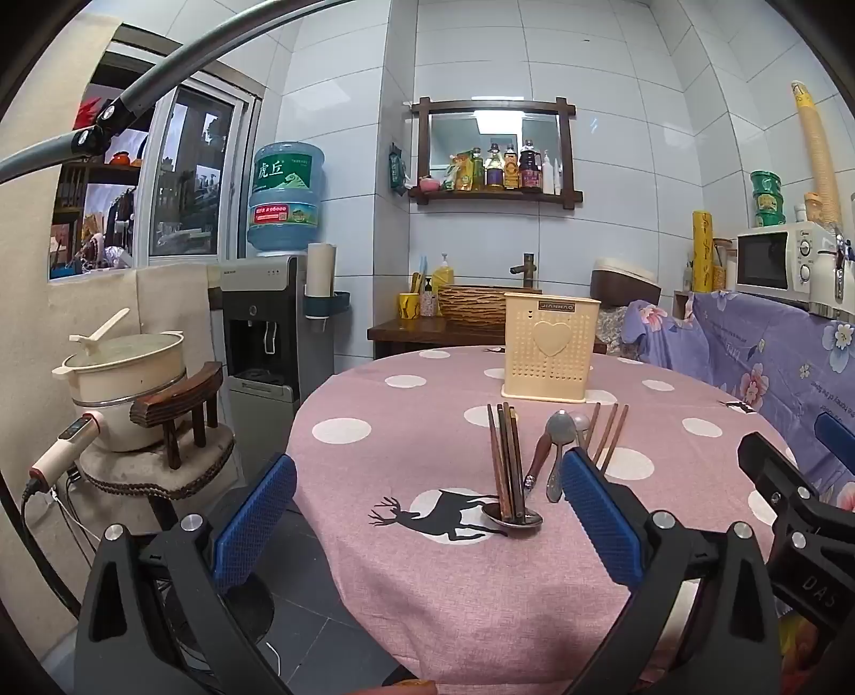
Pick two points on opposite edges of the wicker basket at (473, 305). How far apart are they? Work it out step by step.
True size ≈ 12.9 cm
Opposite edges: (488, 325), (489, 286)
Size in the image = √((489 − 488)² + (325 − 286)²) = 39 px
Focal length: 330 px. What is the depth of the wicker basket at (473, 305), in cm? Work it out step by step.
Depth = focal length × true size / size in the image = 330 × 12.9 / 39 = 109.2 cm
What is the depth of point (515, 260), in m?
1.371
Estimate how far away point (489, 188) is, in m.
1.244
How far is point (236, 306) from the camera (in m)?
0.958
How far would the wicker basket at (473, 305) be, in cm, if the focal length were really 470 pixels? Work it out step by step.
Depth = focal length × true size / size in the image = 470 × 12.9 / 39 = 155.5 cm
